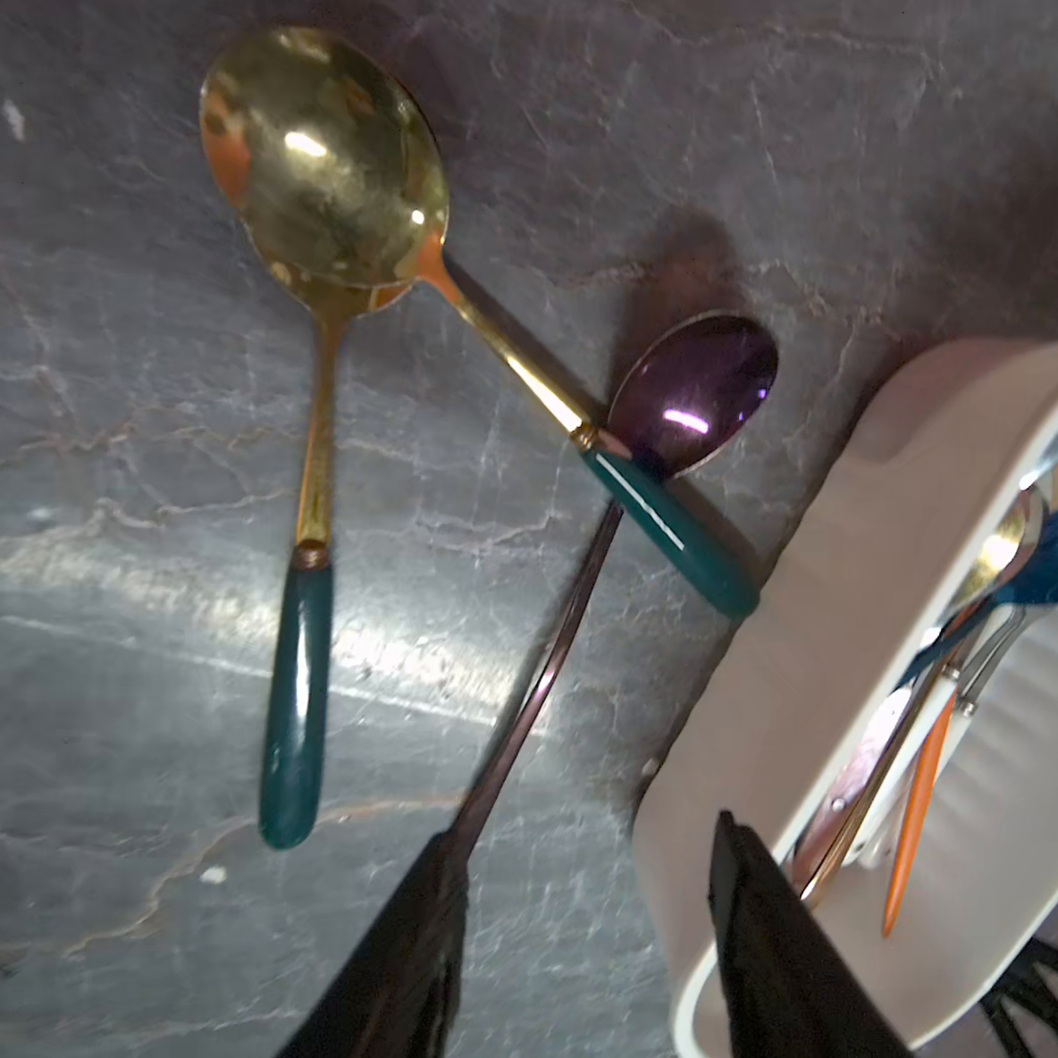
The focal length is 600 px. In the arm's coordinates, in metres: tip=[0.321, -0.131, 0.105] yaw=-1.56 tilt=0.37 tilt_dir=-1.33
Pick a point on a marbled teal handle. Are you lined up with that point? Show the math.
Marbled teal handle: pixel (673, 527)
Where the gripper would land: (482, 582)
Error right in the image ≈ 0.053 m
Error up in the image ≈ 0.014 m
Image right, in the arm's axes = (cos(yaw), sin(yaw)) = (cos(-1.56), sin(-1.56)) = (0.011, -1.000)
Image up, in the arm's axes = (-sin(yaw), cos(yaw)) = (1.000, 0.011)
Move = error right × image right + error up × image up = 0.053 × (0.011, -1.000) + 0.014 × (1.000, 0.011) = (0.015, -0.053) m
Target = tip + move = (0.321, -0.131) + (0.015, -0.053) = (0.336, -0.184) m
Distance to move = √(0.015² + (-0.053)²) = 0.055 m
Lined up (within 0.02 m)? 0.055 ≥ 0.02, so no
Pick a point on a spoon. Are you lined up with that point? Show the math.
Spoon: pixel (697, 385)
Where the gripper would land: (482, 582)
Error right in the image ≈ 0.054 m
Error up in the image ≈ 0.053 m
Image right, in the arm's axes = (cos(yaw), sin(yaw)) = (cos(-1.56), sin(-1.56)) = (0.011, -1.000)
Image up, in the arm's axes = (-sin(yaw), cos(yaw)) = (1.000, 0.011)
Move = error right × image right + error up × image up = 0.054 × (0.011, -1.000) + 0.053 × (1.000, 0.011) = (0.054, -0.053) m
Target = tip + move = (0.321, -0.131) + (0.054, -0.053) = (0.375, -0.184) m
Distance to move = √(0.054² + (-0.053)²) = 0.076 m
Lined up (within 0.02 m)? 0.076 ≥ 0.02, so no
